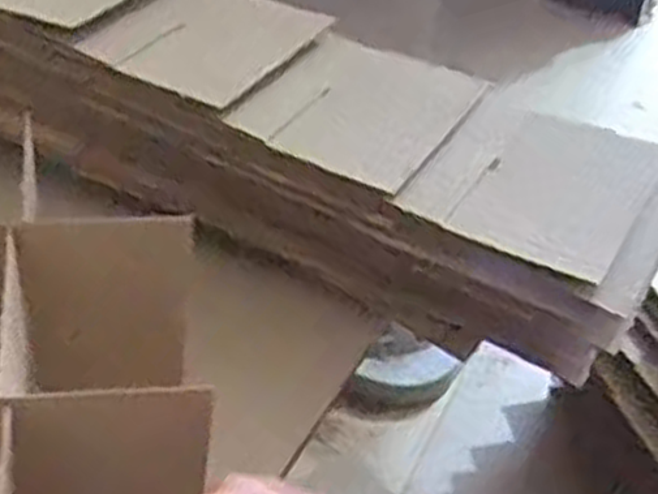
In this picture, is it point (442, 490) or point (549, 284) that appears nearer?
point (549, 284)

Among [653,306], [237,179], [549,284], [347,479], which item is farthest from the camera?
[347,479]

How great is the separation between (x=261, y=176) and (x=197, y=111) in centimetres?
5.5

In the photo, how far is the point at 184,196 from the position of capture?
0.635 meters

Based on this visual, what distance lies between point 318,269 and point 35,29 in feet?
0.796

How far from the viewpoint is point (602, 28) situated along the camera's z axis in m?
2.012

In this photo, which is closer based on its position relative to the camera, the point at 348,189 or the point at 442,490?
the point at 348,189

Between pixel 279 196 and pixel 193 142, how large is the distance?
0.066 meters

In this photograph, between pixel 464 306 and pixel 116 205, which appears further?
pixel 116 205

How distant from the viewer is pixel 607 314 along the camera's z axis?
0.529 meters

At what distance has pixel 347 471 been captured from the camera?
1031 millimetres

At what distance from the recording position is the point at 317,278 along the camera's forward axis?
625 millimetres

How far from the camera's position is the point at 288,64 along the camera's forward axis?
0.655m

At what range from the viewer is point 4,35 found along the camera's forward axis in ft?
2.101

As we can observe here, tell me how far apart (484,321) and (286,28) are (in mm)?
238

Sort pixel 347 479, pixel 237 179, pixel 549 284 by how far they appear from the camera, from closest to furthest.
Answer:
pixel 549 284
pixel 237 179
pixel 347 479

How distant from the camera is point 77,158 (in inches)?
25.89

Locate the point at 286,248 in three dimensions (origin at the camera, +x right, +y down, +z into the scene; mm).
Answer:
(-28, 1, 619)

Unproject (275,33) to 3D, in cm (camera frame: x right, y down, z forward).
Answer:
(-3.6, -14.4, 66.1)

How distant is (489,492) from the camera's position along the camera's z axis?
1023 millimetres

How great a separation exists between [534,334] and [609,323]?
0.160ft

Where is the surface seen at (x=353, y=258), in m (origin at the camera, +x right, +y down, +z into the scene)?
(0.014, 0.007, 0.596)

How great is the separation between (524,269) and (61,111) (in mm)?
323
